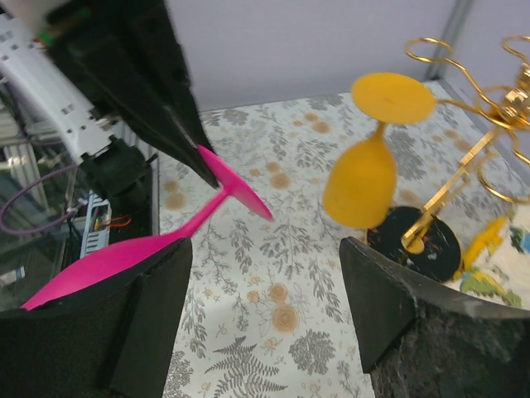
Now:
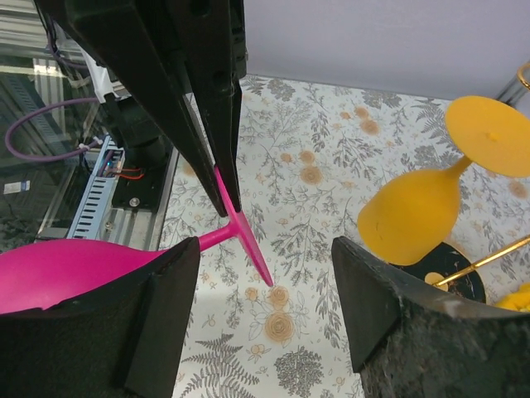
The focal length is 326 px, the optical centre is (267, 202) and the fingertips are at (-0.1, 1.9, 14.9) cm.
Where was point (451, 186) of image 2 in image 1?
[380, 148]
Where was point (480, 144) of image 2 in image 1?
[384, 107]
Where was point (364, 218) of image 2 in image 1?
[326, 199]
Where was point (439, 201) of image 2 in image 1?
[376, 163]
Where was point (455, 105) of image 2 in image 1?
[359, 85]
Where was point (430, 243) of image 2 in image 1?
[383, 201]
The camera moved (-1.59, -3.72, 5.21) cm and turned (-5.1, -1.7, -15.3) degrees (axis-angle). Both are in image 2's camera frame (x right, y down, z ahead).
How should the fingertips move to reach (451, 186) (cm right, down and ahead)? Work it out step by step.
Same point in image 1: (380, 148)
Lens distortion: small
Without the rotation = (380, 148) rotated by (5.1, 1.7, 15.3) degrees = (407, 151)
Parallax in x = 407 - 451 = -44 px
Pixels from centre = 407 - 267 = 140 px
Depth = (focal length · move right - pixels from centre · move ahead) / parallax = (326 · (-1.59) - 140 · 5.21) / (-44) = (-518.34 - 729.4) / (-44) = -1247.74 / (-44) = 28.4 cm
Right of the camera ≈ 16.2 cm
Down from the camera ≈ -1.5 cm
Offset = (right, down, depth) - fingertips = (16.2, -1.5, 28.4) - (-0.1, 1.9, 14.9) = (16.3, -3.4, 13.5) cm
If I closed now, would that point be between the fingertips? no
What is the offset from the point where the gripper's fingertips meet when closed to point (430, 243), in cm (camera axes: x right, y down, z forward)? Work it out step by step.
Same point in image 1: (383, 201)
Lens distortion: small
Without the rotation = (383, 201) rotated by (5.1, 1.7, 15.3) degrees = (394, 204)
Parallax in y = 204 - 243 = -39 px
Pixels from centre = 204 - 202 = 2 px
Depth = (focal length · move down - pixels from centre · move ahead) / parallax = (326 · (-3.72) - 2 · 5.21) / (-39) = (-1212.72 - 10.42) / (-39) = -1223.14 / (-39) = 31.4 cm
Right of the camera ≈ 15.9 cm
Down from the camera ≈ 3.9 cm
Offset = (right, down, depth) - fingertips = (15.9, 3.9, 31.4) - (-0.1, 1.9, 14.9) = (16.0, 2.0, 16.5) cm
If I closed now, would that point be between the fingertips? no
